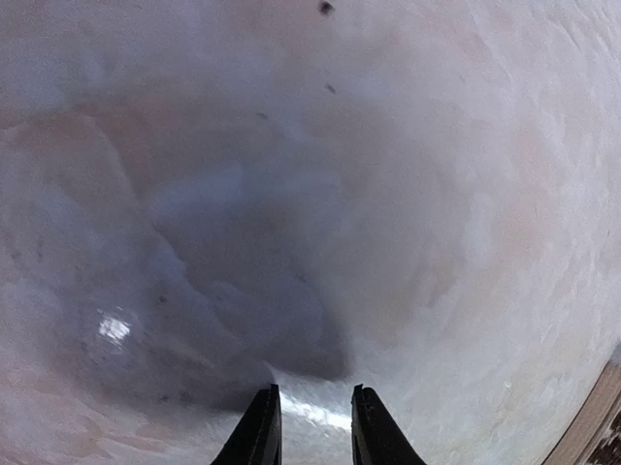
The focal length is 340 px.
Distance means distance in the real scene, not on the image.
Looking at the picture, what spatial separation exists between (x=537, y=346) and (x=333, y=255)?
0.118m

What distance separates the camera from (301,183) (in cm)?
8.6

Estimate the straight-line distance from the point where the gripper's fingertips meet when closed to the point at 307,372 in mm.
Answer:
10

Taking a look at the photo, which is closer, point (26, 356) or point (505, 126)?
point (26, 356)

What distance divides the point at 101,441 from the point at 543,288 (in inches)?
7.10

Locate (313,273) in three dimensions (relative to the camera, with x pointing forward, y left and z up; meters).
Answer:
(0.092, -0.001, -0.011)

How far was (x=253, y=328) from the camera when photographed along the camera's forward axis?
0.090m

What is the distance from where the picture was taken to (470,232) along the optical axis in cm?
10.5

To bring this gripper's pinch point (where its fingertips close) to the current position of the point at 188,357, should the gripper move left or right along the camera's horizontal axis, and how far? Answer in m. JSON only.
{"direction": "left", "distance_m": 0.035}

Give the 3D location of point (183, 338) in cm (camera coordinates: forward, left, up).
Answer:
(8.5, 3.4, -2.8)

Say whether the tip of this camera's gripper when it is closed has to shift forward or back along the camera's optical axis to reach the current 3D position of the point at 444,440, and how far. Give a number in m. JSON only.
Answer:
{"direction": "forward", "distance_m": 0.032}

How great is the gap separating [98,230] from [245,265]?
0.039 metres

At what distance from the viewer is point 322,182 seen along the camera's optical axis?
88mm

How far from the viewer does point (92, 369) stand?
79mm

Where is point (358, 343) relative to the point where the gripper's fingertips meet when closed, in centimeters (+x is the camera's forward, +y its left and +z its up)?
(0.6, -1.3, 1.7)

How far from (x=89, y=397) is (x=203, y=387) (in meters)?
0.037

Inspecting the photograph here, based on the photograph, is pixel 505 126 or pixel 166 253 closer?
pixel 166 253

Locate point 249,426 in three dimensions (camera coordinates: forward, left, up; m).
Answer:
(0.071, 0.014, -0.045)

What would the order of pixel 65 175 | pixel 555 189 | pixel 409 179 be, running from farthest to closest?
1. pixel 555 189
2. pixel 409 179
3. pixel 65 175

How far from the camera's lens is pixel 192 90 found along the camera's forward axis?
0.243 ft

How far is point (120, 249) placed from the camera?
0.076 meters

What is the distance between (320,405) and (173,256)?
0.066 m

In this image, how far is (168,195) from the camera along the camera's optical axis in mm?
77

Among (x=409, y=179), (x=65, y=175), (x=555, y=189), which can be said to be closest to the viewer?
(x=65, y=175)

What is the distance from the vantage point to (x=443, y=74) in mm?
91

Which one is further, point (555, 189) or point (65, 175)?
point (555, 189)

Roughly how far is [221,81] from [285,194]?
0.032m
